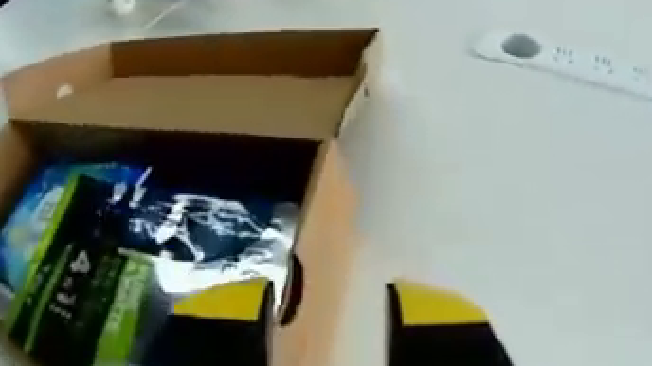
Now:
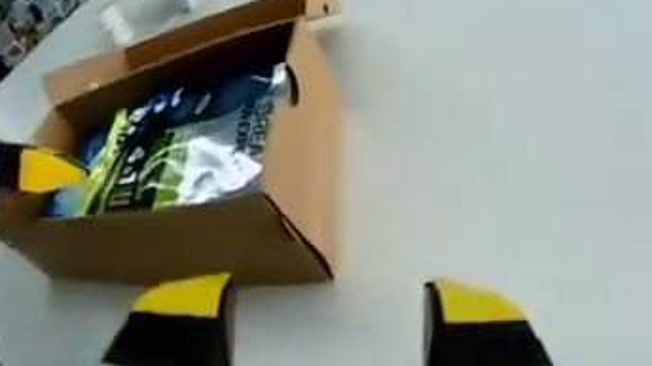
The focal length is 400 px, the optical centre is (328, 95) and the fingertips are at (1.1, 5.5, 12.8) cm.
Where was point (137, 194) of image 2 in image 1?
[82, 311]
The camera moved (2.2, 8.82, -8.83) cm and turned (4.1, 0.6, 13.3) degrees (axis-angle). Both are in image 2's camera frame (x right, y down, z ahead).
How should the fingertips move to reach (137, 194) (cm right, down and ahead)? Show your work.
Match in image 1: (82, 311)
Lens distortion: too large to triangulate
Depth by eye ≈ 22.1 cm
Right of the camera ≈ -11.8 cm
Down from the camera ≈ 6.1 cm
From the fingertips = (right, down, depth) - fingertips = (-11.8, 6.1, 22.1) - (1.1, 5.5, 12.8) = (-12.9, 0.6, 9.3) cm
Would the fingertips close on that exact spot? no
